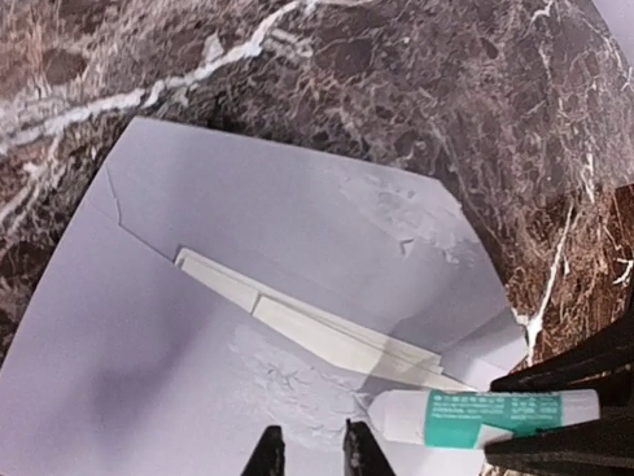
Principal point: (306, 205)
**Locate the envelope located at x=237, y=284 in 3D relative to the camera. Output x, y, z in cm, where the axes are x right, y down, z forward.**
(-2.4, 2.8, 15.4)

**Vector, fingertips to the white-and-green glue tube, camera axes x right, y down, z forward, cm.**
(4.5, 2.4, 5.4)

